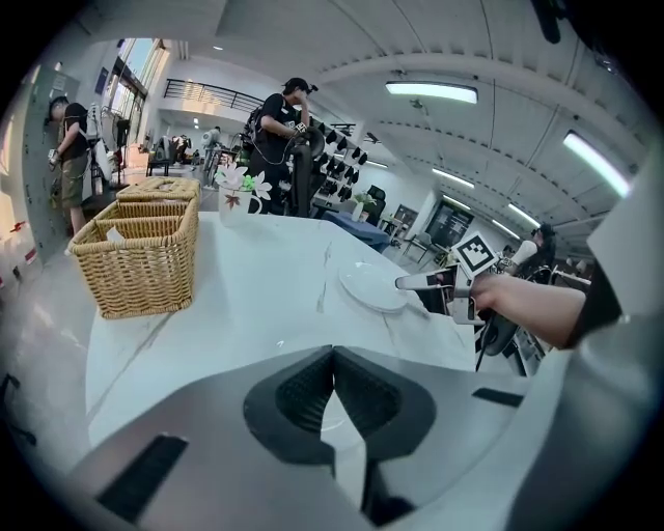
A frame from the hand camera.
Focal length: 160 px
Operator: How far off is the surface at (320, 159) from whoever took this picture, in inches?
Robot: 94.2 inches
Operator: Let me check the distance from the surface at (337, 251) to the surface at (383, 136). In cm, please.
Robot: 476.9 centimeters
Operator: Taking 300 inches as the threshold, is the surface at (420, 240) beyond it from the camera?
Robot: no
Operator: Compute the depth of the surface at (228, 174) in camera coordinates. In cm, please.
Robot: 26.7 centimeters
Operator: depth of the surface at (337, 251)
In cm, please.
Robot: 44.8 centimeters
